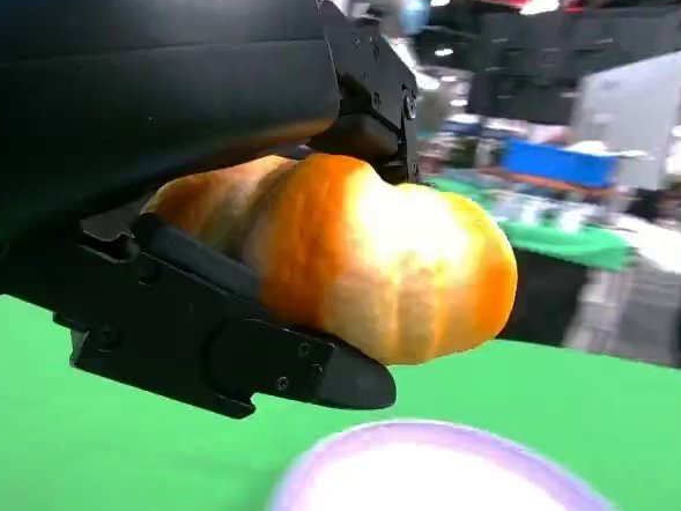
| the plate at (x=435, y=479) observed depth | 28.5cm |
| point (x=245, y=421) observed depth | 32.6cm |
| point (x=304, y=379) observed depth | 10.3cm |
| point (x=557, y=481) observed depth | 27.4cm |
| point (x=115, y=450) observed depth | 27.9cm |
